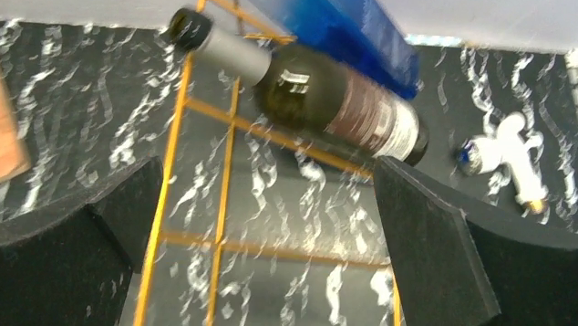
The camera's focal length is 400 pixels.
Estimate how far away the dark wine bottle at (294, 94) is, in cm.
30.2
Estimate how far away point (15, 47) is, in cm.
50.8
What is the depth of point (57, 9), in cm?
49.6
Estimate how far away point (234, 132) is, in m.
0.465
